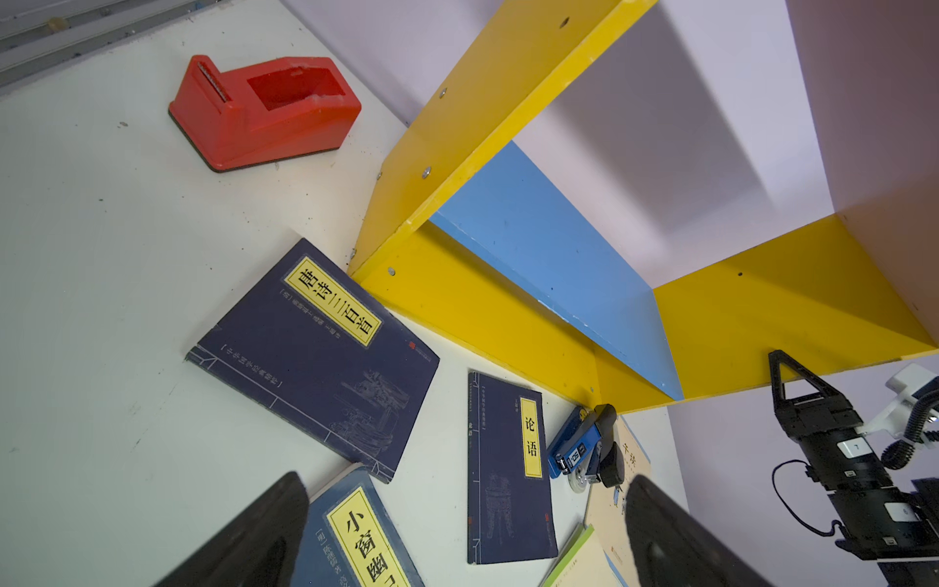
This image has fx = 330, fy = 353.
To tap the red tape dispenser on the edge farthest from the gripper, which edge should the gripper aim for, left or right as seen by the camera?
Answer:
left
Suppose the lens faces north horizontally: is the red tape dispenser more to the west or east of the image centre?
Answer:
west
If the dark navy book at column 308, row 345 swapped spots with whatever lies at the centre of the frame, would the dark navy book head left or right?
Answer:
right
Which direction, right or left, would you tug the dark navy book to get it farther from the middle of the image?
Answer:
left
